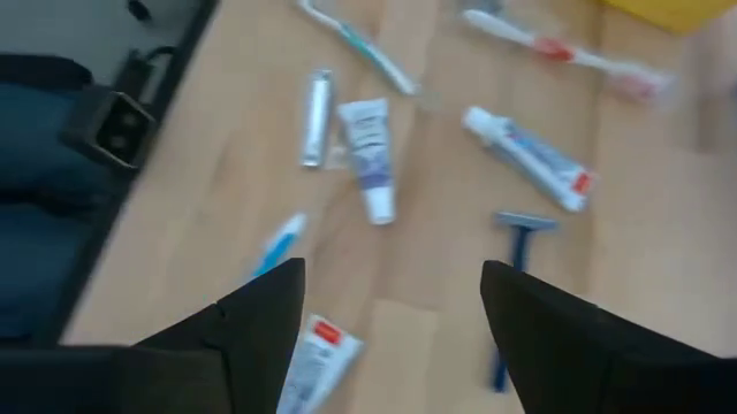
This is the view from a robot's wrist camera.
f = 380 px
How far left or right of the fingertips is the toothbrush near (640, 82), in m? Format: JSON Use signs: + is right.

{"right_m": 0.196}

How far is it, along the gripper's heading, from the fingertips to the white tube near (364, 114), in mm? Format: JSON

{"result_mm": 192}

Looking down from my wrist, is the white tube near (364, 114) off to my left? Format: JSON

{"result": true}

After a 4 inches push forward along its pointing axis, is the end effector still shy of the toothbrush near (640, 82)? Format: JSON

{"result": true}

